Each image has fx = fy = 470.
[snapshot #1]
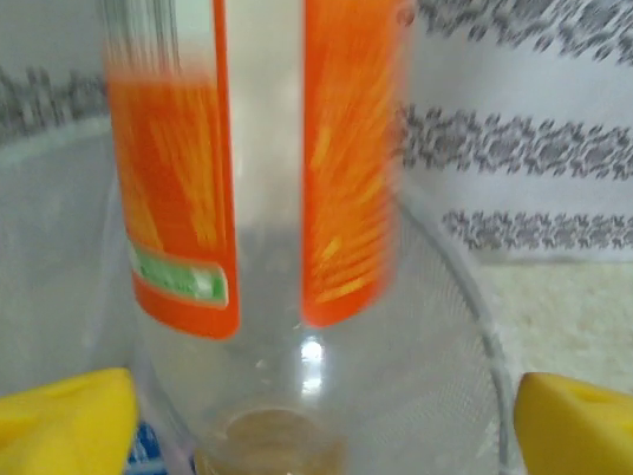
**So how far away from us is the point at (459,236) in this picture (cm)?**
Around 55.8 cm

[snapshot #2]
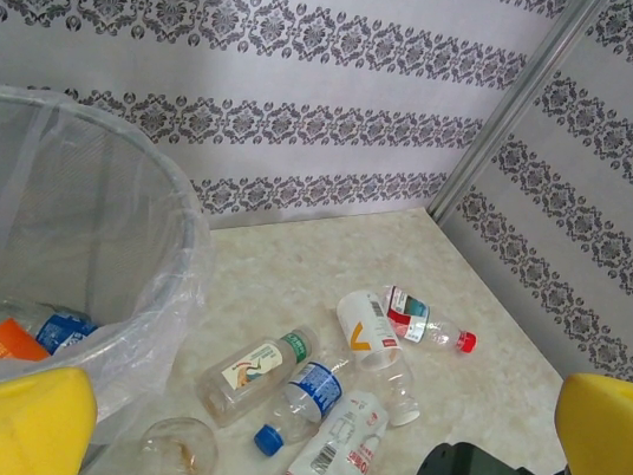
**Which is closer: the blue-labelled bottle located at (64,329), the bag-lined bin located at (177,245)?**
The bag-lined bin

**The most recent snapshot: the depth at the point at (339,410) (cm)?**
Around 56.1 cm

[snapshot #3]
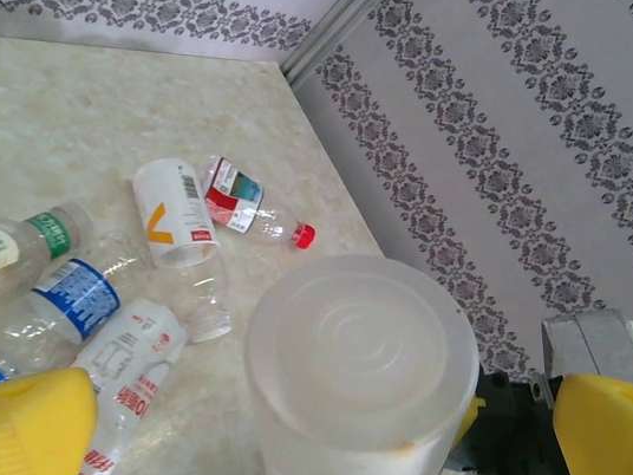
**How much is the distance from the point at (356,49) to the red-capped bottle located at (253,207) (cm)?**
Around 36.6 cm

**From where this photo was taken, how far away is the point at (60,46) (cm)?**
Around 53.2 cm

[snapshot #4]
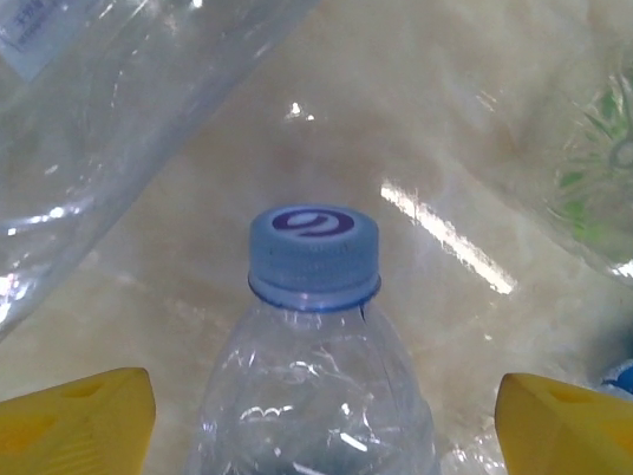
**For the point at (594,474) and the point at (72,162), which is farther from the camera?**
The point at (72,162)

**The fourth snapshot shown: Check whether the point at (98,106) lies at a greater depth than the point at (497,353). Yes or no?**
No

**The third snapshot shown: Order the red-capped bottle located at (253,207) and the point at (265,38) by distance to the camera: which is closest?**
The red-capped bottle located at (253,207)

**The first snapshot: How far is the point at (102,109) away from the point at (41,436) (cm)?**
Around 31.5 cm

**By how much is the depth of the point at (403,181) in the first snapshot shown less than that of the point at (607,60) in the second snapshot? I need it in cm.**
26.9 cm

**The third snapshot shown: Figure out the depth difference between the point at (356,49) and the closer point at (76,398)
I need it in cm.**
Around 66.5 cm

